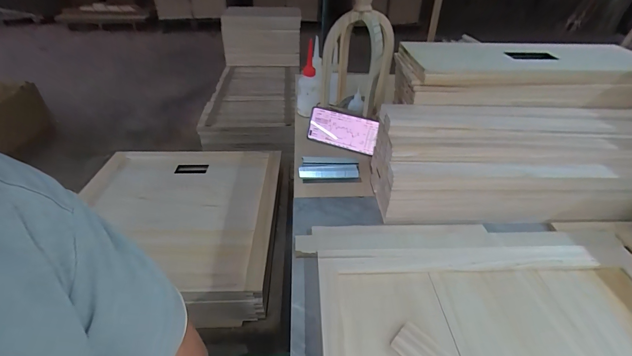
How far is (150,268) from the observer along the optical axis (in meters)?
0.273

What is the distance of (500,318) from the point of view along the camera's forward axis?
359mm

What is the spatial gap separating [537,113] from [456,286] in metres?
0.330

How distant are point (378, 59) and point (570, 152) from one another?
34.2 centimetres

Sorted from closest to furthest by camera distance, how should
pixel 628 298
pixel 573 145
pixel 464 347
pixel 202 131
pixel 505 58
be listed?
pixel 464 347 < pixel 628 298 < pixel 573 145 < pixel 505 58 < pixel 202 131

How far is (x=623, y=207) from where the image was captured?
18.64 inches

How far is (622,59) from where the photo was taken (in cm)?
53.8

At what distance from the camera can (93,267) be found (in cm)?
21.4

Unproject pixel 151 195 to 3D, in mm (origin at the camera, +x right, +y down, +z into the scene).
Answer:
(-419, 45, 761)

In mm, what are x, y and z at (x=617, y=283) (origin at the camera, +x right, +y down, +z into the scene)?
(409, 143, 405)

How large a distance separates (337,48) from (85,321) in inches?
25.41

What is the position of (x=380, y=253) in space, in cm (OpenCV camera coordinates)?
(9.2, 10.8, 43.0)

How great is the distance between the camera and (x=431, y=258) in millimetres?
425

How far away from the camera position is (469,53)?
1.934 feet

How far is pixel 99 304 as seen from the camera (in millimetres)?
212

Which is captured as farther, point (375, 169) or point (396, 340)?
point (375, 169)

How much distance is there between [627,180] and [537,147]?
131 mm

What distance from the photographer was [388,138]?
1.581 feet

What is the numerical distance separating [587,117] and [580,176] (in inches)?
4.61

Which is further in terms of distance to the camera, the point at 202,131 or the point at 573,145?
the point at 202,131

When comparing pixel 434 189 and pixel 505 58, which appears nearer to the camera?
pixel 434 189

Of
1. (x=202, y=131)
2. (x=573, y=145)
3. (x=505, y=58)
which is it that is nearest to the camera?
(x=573, y=145)

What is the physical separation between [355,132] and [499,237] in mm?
330
